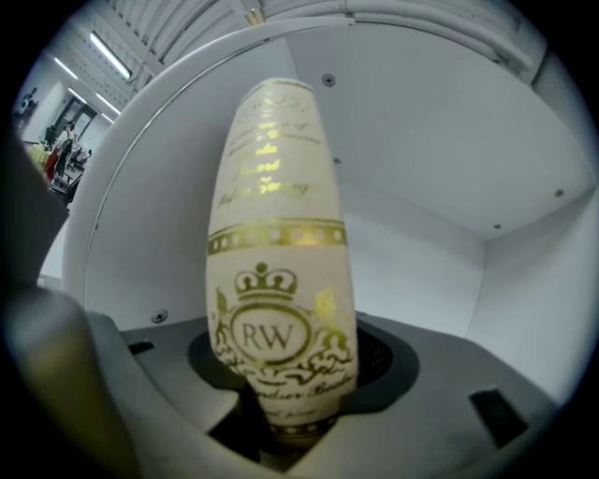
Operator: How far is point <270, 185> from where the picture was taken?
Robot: About 6.3 cm.
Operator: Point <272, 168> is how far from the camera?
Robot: 6.5 cm or so.
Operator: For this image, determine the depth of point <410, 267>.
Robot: Approximately 20.5 cm.
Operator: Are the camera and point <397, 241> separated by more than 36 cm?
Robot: No.
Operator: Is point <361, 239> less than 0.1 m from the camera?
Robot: No.
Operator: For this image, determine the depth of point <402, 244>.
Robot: 21.8 cm.
